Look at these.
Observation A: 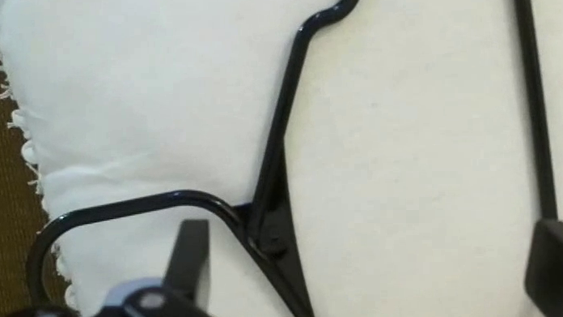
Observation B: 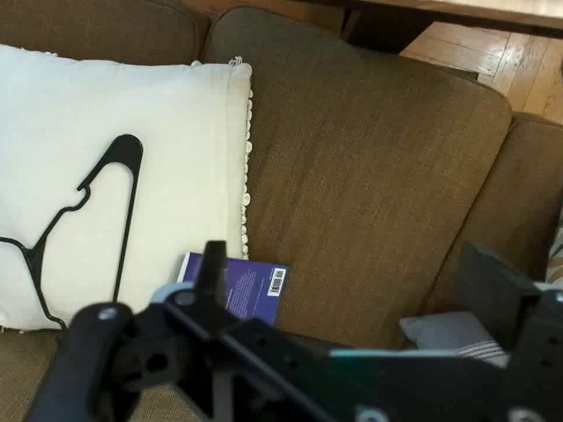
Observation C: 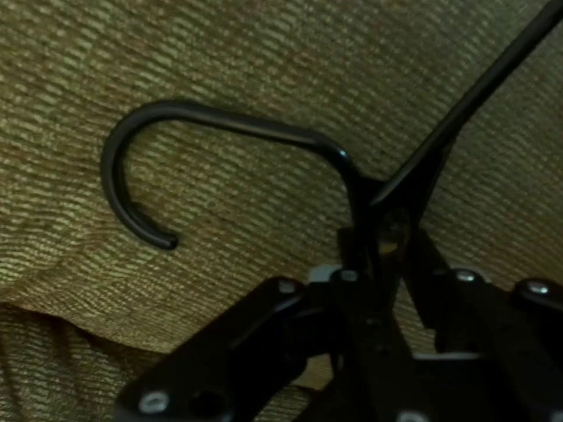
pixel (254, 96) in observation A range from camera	26 centimetres
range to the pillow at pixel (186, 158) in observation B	64 centimetres
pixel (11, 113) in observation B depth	63 centimetres
